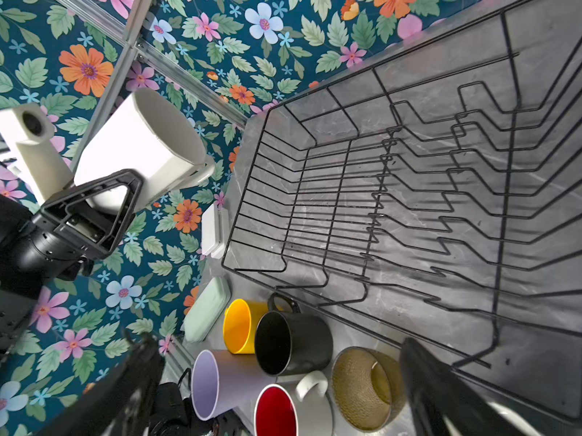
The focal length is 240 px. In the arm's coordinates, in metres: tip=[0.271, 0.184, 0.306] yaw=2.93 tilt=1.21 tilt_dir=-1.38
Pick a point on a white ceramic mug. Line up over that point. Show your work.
White ceramic mug: at (296, 406)
Spot straight below the gripper: (466, 366)
Offset right in the picture ≈ -0.183 m
Offset up in the picture ≈ -0.036 m
Picture right, in the arm's axes = (cos(yaw), sin(yaw)) = (cos(2.93), sin(2.93)) = (-0.978, 0.210)
Picture up, in the arm's axes = (-sin(yaw), cos(yaw)) = (-0.210, -0.978)
Move = offset right × picture right + offset up × picture up = -0.183 × (-0.978, 0.210) + (-0.036) × (-0.210, -0.978) = (0.187, -0.003) m
Target = tip + move = (0.271, 0.184) + (0.187, -0.003) = (0.458, 0.181) m
Length of the move = √(0.187² + (-0.003)²) = 0.187 m
Lined up before moving (within 0.02 m)? 0.187 ≥ 0.02, so no
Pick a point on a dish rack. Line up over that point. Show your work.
Dish rack: at (418, 217)
Spot straight below the gripper: (466, 366)
Offset right in the picture ≈ 0.007 m, after correcting for the viewing angle (in raw pixels, the point is left of the landing spot)
Offset up in the picture ≈ 0.173 m
Picture right, in the arm's axes = (cos(yaw), sin(yaw)) = (cos(2.93), sin(2.93)) = (-0.978, 0.210)
Picture up, in the arm's axes = (-sin(yaw), cos(yaw)) = (-0.210, -0.978)
Move = offset right × picture right + offset up × picture up = 0.007 × (-0.978, 0.210) + 0.173 × (-0.210, -0.978) = (-0.043, -0.168) m
Target = tip + move = (0.271, 0.184) + (-0.043, -0.168) = (0.228, 0.016) m
Length of the move = √((-0.043)² + (-0.168)²) = 0.173 m
Lined up before moving (within 0.02 m)? 0.173 ≥ 0.02, so no
